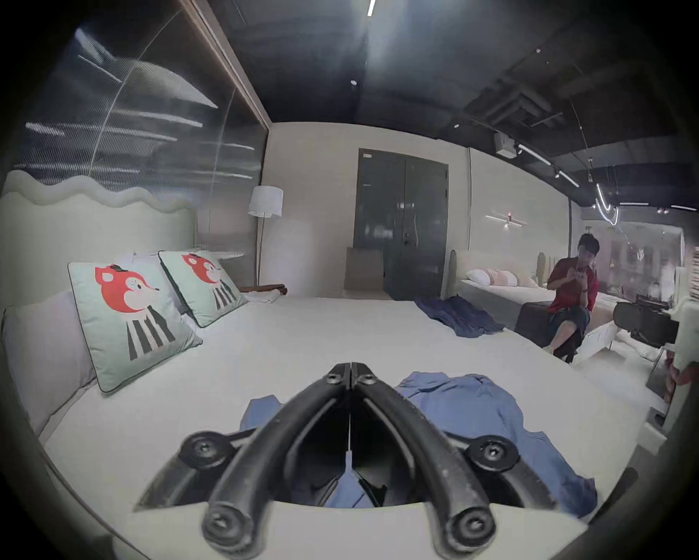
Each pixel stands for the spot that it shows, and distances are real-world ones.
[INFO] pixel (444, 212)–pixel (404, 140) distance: 1.29 metres
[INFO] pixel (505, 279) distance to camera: 2.48 metres
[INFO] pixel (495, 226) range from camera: 2.95 metres
